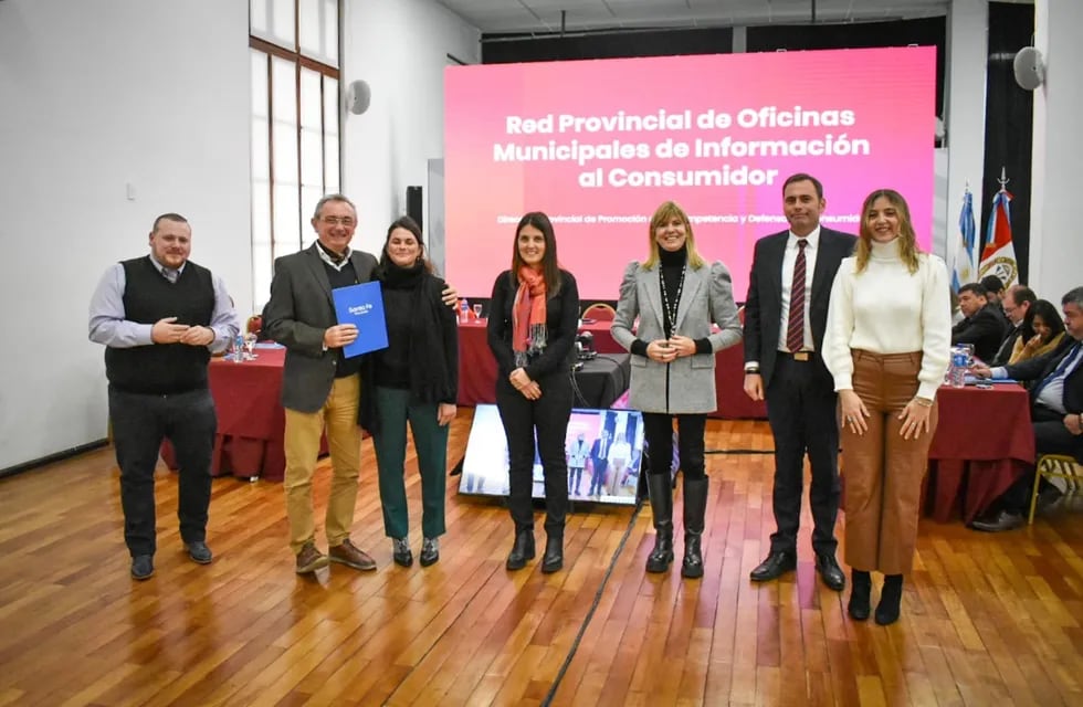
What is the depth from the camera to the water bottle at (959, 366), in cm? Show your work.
Edges: (962, 345), (956, 386)
Real size across the view ≈ 21.0 cm
Apparent size = √((962 − 956)² + (386 − 345)²) = 41 px
Focal length ≈ 930 px
Depth = focal length × real size / apparent size = 930 × 21.0 / 41 = 476.3 cm
